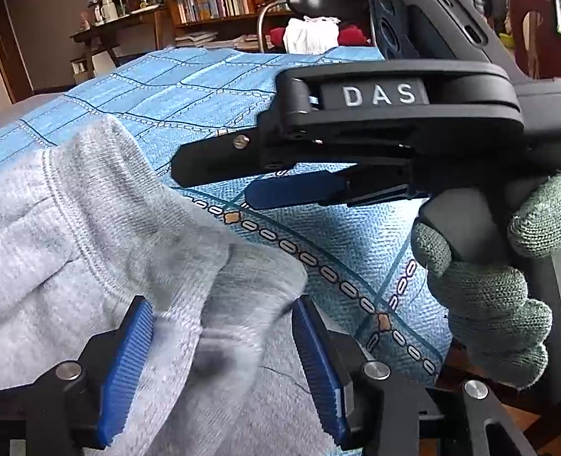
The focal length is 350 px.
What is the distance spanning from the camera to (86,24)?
253.4 centimetres

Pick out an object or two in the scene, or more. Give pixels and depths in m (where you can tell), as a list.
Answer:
- blue patterned bedspread (169, 95): 0.536 m
- grey sweatpants (28, 271)

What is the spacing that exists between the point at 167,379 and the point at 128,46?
12.269ft

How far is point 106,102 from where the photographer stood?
1.910 ft

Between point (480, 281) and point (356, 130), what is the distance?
59 mm

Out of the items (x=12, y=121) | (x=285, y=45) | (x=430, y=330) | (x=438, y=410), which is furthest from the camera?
(x=285, y=45)

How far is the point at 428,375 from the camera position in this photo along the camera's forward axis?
170mm

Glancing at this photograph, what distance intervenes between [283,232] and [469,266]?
0.444 feet

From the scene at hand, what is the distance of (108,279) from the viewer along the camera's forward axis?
0.427ft

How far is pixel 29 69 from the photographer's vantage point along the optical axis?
156.63 inches

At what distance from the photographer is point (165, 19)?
2.27 m

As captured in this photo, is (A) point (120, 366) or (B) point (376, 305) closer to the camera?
(A) point (120, 366)

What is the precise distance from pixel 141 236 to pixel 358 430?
116 millimetres

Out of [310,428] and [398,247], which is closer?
[310,428]

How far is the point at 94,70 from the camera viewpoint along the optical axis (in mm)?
2900

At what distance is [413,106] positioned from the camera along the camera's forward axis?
79 mm

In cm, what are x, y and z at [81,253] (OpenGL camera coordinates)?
(-8.3, -1.1, -12.9)

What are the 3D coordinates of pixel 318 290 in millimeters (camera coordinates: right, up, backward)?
(21, -34, -189)
